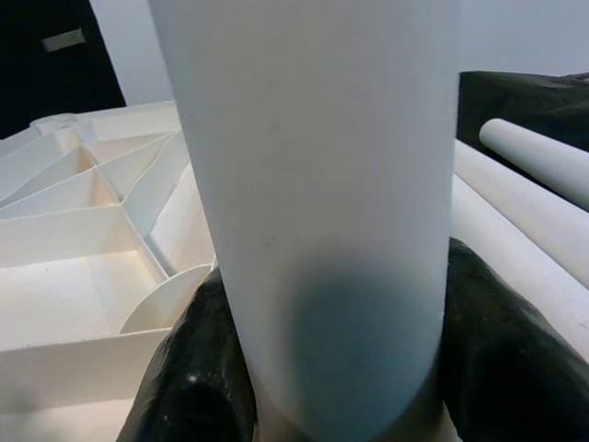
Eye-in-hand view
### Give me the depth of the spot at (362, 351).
5.5 centimetres

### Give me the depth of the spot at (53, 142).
45.2 centimetres

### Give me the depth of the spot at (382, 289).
5.3 centimetres

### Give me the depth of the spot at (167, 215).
30.2 centimetres

